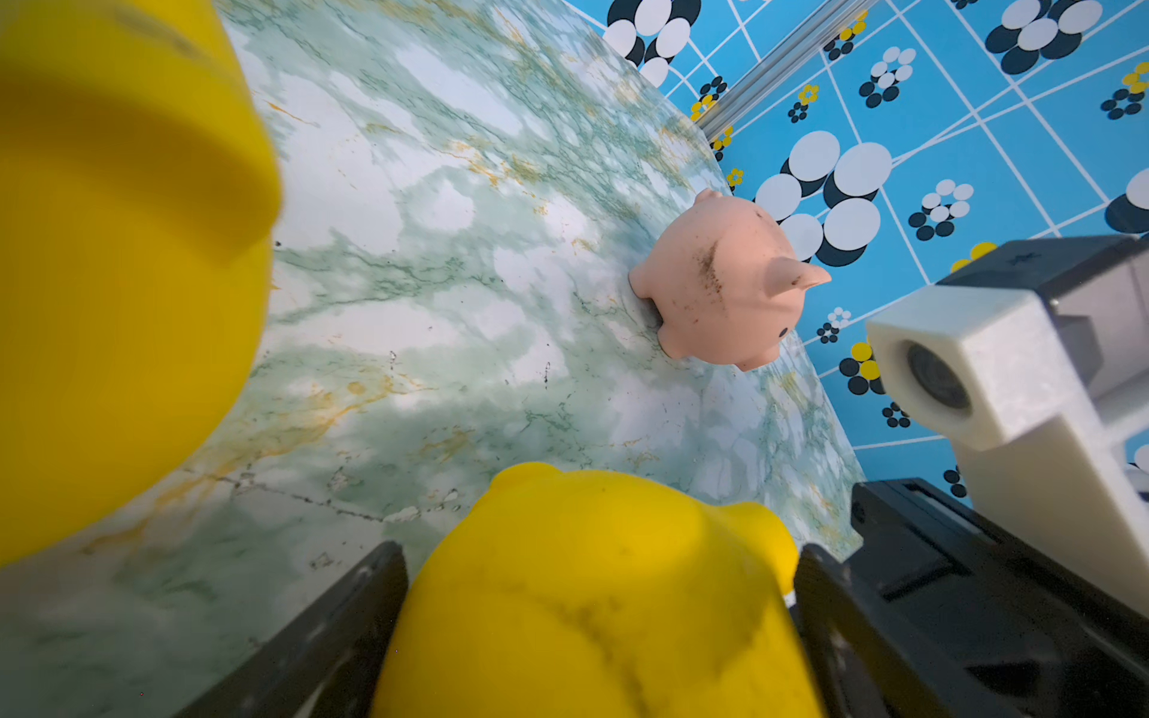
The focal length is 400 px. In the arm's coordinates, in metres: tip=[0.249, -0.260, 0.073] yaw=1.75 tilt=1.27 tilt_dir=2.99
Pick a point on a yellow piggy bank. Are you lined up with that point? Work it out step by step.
Yellow piggy bank: pixel (596, 599)
Where the gripper would land, going straight down: (593, 566)
Gap right in the picture: about -0.015 m
Gap up in the picture: about -0.009 m
Picture right, in the arm's axes = (cos(yaw), sin(yaw)) = (cos(1.75), sin(1.75)) = (-0.178, 0.984)
Picture up, in the arm's axes = (-sin(yaw), cos(yaw)) = (-0.984, -0.178)
Move = gap right * picture right + gap up * picture up = -0.015 * (-0.178, 0.984) + (-0.009) * (-0.984, -0.178) = (0.012, -0.013) m
Target = tip + move = (0.249, -0.260) + (0.012, -0.013) = (0.261, -0.273) m
Distance to move = sqrt(0.012^2 + (-0.013)^2) = 0.018 m
Lined up (within 0.02 m)? 0.018 < 0.02, so yes
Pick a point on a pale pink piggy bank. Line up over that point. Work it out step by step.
Pale pink piggy bank: pixel (724, 277)
Where the gripper would land, going straight down: (593, 566)
Gap right in the picture: about 0.114 m
Gap up in the picture: about 0.170 m
Picture right, in the arm's axes = (cos(yaw), sin(yaw)) = (cos(1.75), sin(1.75)) = (-0.178, 0.984)
Picture up, in the arm's axes = (-sin(yaw), cos(yaw)) = (-0.984, -0.178)
Move = gap right * picture right + gap up * picture up = 0.114 * (-0.178, 0.984) + 0.170 * (-0.984, -0.178) = (-0.188, 0.082) m
Target = tip + move = (0.249, -0.260) + (-0.188, 0.082) = (0.061, -0.178) m
Distance to move = sqrt((-0.188)^2 + 0.082^2) = 0.205 m
Lined up to begin with (within 0.02 m)? 0.205 >= 0.02, so no
